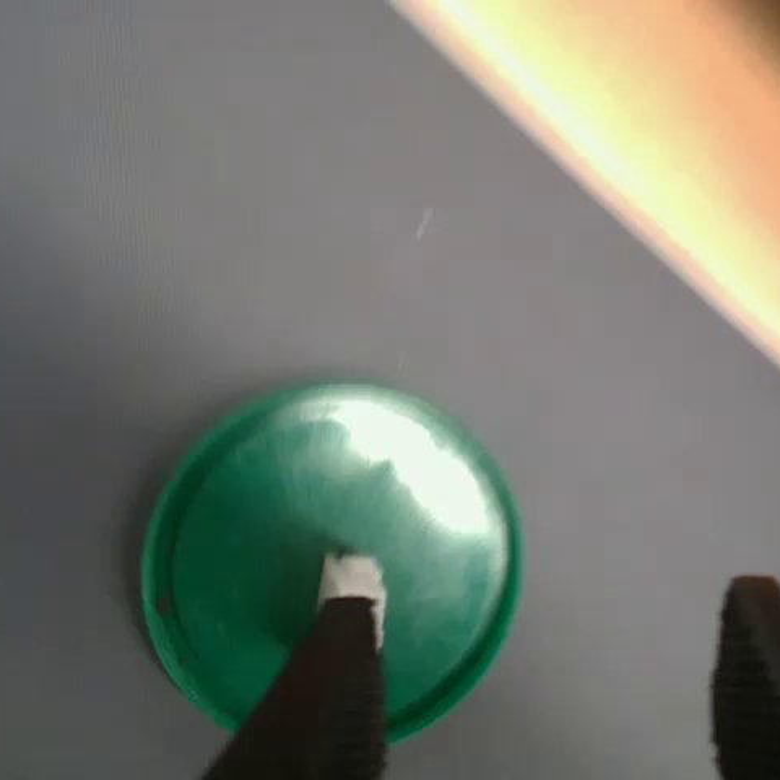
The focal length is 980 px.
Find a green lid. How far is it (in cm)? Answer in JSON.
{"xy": [322, 470], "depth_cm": 24.0}
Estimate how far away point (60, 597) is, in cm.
23.0
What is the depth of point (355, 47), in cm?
23.5
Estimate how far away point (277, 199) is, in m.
0.233
